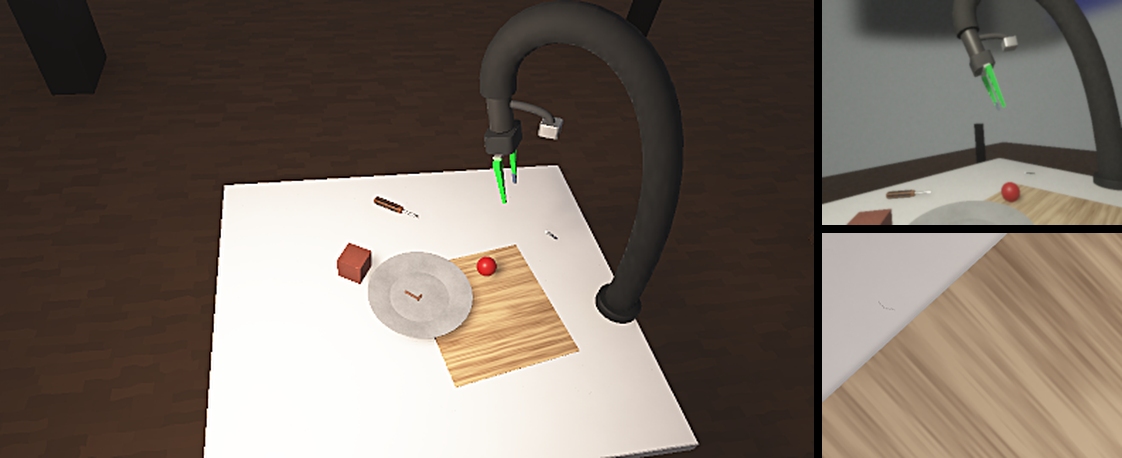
How far back from the lens is the surface at 836,404?
1: 1003 mm
2: 593 mm
3: 350 mm
4: 207 mm
Answer: 3
Is the surface at 838,333 less than 200 mm from the camera?
1: Yes
2: No
Answer: 2
Straight-line distance, the surface at 1050,374 to the surface at 908,419?
1: 263 mm
2: 82 mm
3: 147 mm
Answer: 2
